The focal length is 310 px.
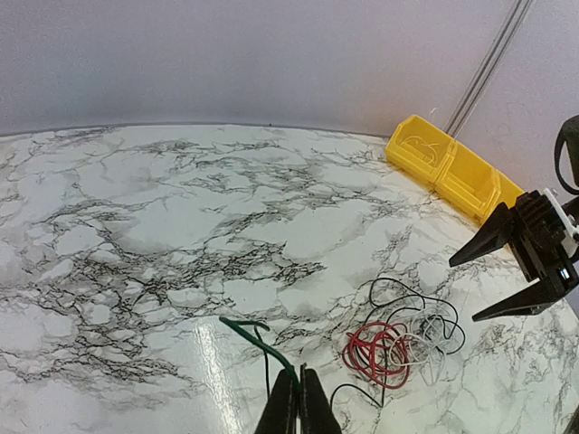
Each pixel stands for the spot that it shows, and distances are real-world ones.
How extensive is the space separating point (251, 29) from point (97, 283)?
17.28 inches

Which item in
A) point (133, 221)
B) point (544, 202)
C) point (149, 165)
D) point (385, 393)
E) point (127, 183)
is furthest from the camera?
point (149, 165)

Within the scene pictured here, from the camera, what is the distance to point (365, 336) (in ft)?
1.017

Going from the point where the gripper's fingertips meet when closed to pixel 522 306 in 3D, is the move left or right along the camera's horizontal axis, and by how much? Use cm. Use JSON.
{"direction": "right", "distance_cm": 19.2}

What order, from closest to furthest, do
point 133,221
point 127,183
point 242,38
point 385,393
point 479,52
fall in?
1. point 385,393
2. point 133,221
3. point 127,183
4. point 242,38
5. point 479,52

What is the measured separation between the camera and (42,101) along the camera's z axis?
0.363 metres

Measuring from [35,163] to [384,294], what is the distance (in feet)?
1.708

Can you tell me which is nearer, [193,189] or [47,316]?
[47,316]

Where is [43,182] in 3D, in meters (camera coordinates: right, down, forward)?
(-0.340, -0.055, 0.314)

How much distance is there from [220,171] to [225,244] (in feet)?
0.440

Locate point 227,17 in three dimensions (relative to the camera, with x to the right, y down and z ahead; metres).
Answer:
(-0.108, -0.327, 0.404)

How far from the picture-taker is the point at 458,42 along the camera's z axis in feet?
1.886

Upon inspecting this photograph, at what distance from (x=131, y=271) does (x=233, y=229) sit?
0.434ft

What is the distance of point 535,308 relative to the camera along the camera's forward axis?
0.208 meters

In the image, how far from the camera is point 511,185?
0.596 metres

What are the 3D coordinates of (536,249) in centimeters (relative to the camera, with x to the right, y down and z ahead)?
(21.1, 2.3, 21.0)

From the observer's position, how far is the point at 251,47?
45.8cm

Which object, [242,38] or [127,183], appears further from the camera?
[242,38]

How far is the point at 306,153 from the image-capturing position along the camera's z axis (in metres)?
0.531

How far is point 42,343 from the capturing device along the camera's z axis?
19.7 centimetres

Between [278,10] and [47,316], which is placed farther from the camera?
[278,10]

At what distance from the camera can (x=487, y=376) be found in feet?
1.007

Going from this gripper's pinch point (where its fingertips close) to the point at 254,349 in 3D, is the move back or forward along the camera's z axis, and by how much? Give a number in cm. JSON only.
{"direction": "forward", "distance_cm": 17.5}

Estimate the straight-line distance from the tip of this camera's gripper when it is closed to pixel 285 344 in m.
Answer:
0.198

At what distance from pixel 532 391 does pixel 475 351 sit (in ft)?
0.431

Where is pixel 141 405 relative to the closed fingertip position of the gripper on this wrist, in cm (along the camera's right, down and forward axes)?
(-12.8, 9.7, 10.6)

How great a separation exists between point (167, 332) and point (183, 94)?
15.86 inches
